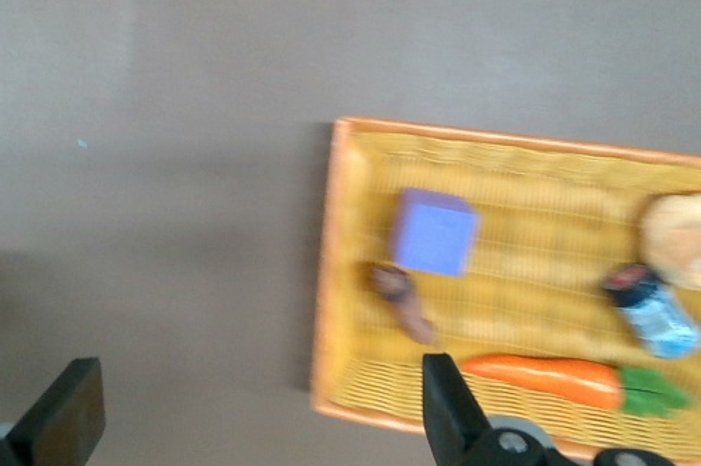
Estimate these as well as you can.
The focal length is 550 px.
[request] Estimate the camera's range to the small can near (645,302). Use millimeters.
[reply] about 491 mm
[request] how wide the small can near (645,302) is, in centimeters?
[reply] about 4.8 cm
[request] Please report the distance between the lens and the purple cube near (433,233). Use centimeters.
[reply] about 48.4 cm
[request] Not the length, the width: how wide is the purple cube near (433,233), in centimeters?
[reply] about 6.9 cm
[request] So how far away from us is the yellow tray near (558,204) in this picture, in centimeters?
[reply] about 52.7 cm
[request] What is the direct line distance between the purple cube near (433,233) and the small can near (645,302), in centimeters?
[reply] about 20.7 cm
